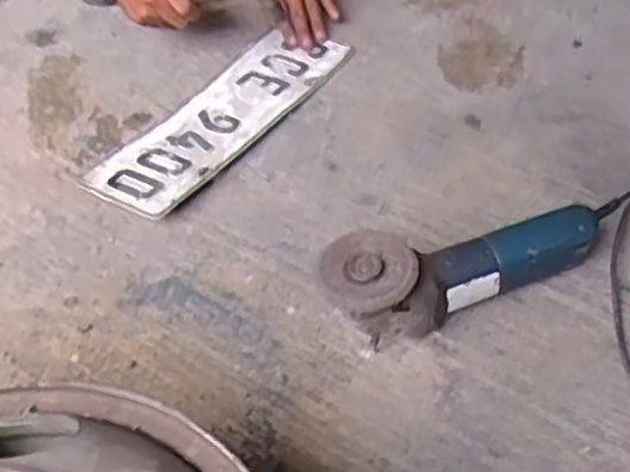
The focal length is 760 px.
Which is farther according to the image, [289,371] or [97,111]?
[97,111]

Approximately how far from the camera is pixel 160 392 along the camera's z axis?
0.761m

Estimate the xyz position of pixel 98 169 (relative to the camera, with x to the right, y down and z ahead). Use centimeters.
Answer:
(-25.6, -8.0, 99.1)

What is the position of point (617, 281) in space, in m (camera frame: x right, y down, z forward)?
(0.312, 0.046, 0.745)

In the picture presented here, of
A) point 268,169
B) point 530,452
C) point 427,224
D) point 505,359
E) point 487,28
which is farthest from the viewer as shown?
point 487,28

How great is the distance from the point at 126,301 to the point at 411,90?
44.6 centimetres

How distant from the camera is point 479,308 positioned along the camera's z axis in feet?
2.470

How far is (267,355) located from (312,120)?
14.27 inches

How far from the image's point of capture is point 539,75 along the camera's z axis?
98.1cm

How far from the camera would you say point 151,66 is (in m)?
1.133

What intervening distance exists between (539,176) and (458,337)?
25.2 cm

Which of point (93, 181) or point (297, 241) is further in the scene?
point (93, 181)

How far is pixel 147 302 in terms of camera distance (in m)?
0.847

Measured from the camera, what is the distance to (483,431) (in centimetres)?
66.5

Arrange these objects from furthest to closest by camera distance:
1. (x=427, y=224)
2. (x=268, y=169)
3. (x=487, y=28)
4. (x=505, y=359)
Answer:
(x=487, y=28)
(x=268, y=169)
(x=427, y=224)
(x=505, y=359)

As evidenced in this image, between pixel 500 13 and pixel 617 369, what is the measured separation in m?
0.604

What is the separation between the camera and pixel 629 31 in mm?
1019

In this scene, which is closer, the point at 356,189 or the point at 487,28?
the point at 356,189

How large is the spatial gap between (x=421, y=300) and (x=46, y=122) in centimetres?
63.1

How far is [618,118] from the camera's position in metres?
0.910

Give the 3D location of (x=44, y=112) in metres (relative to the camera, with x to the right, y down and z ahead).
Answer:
(-0.351, -0.163, 1.106)

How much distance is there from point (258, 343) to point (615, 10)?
71.0 cm

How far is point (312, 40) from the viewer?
3.670 feet
